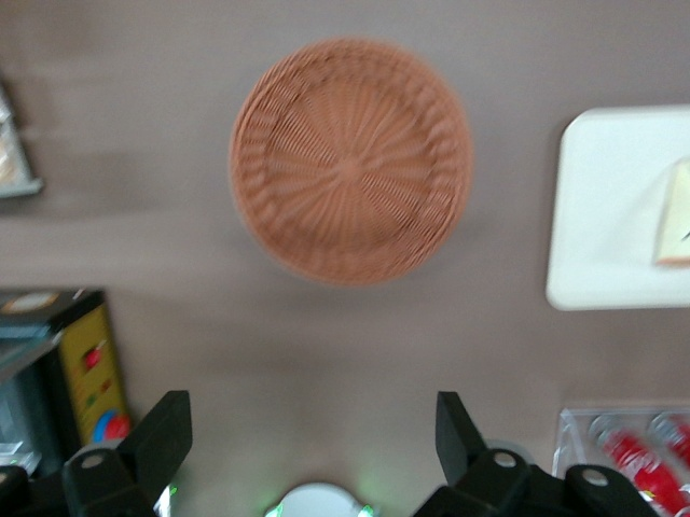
Q: Does the camera see the spot at pixel <160, 410> at a greater distance than the basket at pixel <350, 162>? Answer yes or no.
A: No
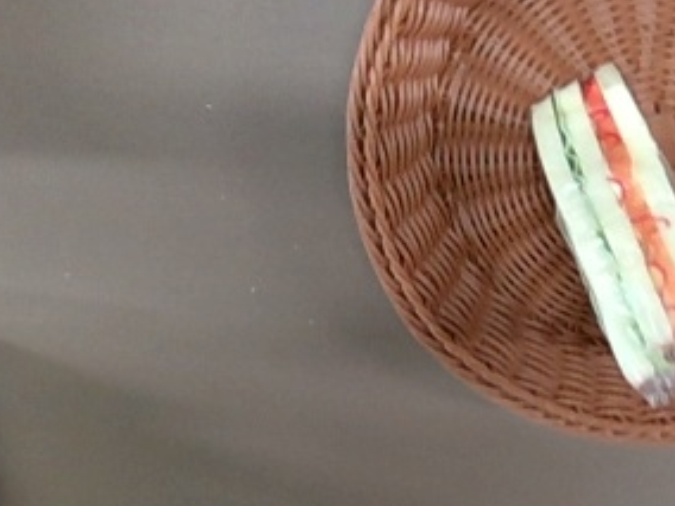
Q: Does the camera see the sandwich at pixel <628, 233> at a greater distance than the spot at pixel <215, 326>? Answer yes or no.
A: No
